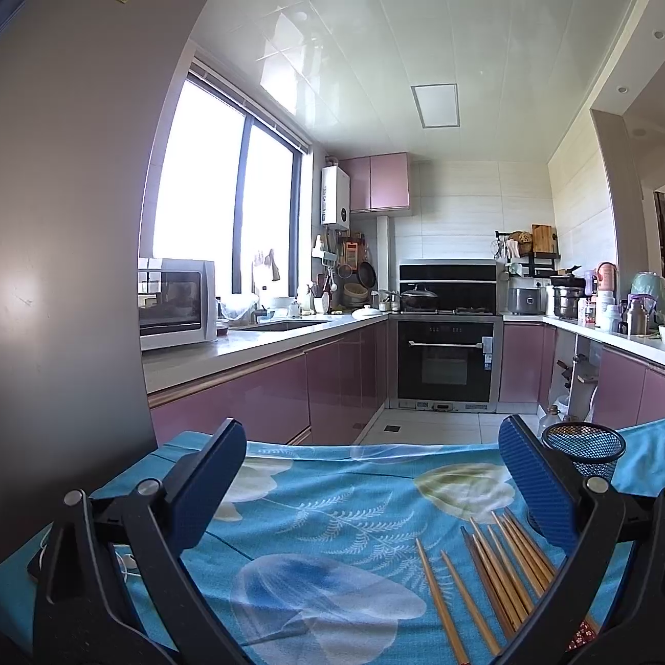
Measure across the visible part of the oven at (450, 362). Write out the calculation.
Physical size ≈ 87.7 cm
Endpoints: (392, 361), (501, 364)
Size in pixels = √((501 - 392)² + (364 - 361)²) = 109 px
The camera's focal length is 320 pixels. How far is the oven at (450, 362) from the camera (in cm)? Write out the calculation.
Distance = focal length · physical size / size in pixels = 320 · 87.7 / 109 = 257.5 cm
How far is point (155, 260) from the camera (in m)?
0.685
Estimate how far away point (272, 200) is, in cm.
213.4
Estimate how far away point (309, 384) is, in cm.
123.4
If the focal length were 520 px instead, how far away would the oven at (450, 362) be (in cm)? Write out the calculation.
Distance = focal length · physical size / size in pixels = 520 · 87.7 / 109 = 418.4 cm
